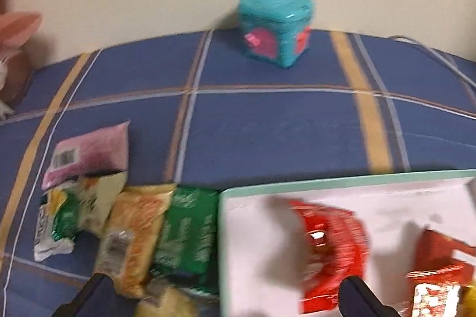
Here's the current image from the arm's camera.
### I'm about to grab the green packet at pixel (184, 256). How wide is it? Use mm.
It measures about 45 millimetres.

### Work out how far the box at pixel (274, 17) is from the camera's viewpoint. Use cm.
Maybe 25.1 centimetres.

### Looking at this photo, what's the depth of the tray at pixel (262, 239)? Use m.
The tray at pixel (262, 239) sits about 0.222 metres away.

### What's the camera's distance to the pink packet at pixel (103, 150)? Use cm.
The pink packet at pixel (103, 150) sits about 25.0 centimetres away.

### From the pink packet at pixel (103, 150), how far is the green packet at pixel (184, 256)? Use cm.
About 13.8 centimetres, straight-line.

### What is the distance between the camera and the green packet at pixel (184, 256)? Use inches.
The camera is 7.9 inches from the green packet at pixel (184, 256).

